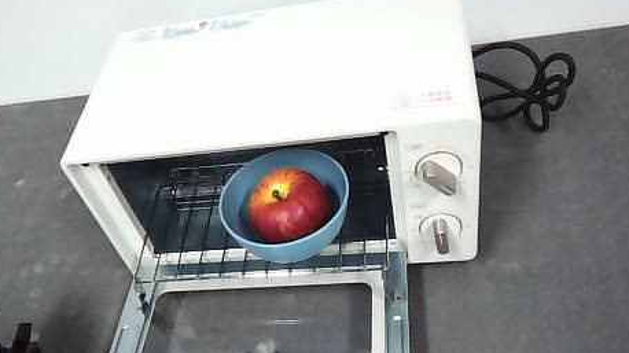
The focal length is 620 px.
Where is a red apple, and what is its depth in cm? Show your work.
Position in the image: (289, 205)
Endpoints: (257, 229), (317, 181)
Span in pixels = sqrt((317 - 257)^2 + (229 - 181)^2) = 77 px
True span ≈ 6.8 cm
Distance = focal length * true span / span in pixels = 620 * 6.8 / 77 = 54.8 cm
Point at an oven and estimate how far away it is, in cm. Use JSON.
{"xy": [359, 78], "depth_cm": 52.3}
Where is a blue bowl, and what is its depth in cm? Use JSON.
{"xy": [316, 164], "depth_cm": 55.0}
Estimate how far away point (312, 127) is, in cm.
49.8
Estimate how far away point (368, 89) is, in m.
0.511
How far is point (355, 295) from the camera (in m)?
0.635
